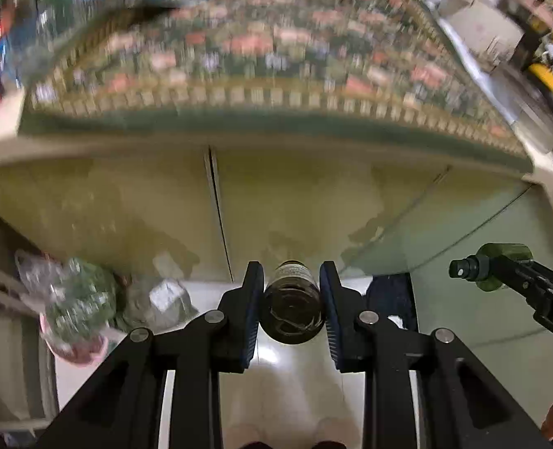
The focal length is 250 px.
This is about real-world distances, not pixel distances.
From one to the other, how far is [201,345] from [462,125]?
35.0 cm

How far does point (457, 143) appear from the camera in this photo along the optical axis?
0.229 metres

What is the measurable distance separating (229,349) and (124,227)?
46.0cm

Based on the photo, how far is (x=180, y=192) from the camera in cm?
33.5

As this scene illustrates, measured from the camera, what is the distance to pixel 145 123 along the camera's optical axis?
0.622ft

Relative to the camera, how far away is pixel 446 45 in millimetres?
376

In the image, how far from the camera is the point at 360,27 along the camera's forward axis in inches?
13.91

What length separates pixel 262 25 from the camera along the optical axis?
0.960ft

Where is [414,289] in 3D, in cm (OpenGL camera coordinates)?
(53.3, -26.6, -85.7)

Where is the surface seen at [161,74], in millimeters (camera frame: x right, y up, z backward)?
(-123, 152, -209)

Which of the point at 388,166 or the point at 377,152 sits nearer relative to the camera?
the point at 377,152

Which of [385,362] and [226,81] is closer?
[385,362]

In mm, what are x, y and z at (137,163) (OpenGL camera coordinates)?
(-173, 71, -272)

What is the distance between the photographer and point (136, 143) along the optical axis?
0.211 meters

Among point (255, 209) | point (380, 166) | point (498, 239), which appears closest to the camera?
point (380, 166)

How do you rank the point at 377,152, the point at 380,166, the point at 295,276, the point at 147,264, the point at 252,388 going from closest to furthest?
the point at 295,276 → the point at 377,152 → the point at 380,166 → the point at 147,264 → the point at 252,388

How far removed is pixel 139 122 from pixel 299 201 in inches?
9.81

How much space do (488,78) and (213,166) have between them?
60.4 centimetres

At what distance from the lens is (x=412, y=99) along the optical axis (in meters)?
0.240

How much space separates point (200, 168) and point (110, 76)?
164 mm

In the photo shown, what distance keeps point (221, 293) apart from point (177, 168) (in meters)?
0.668

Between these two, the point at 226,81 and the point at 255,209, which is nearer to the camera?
the point at 226,81

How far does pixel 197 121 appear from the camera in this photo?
197 millimetres
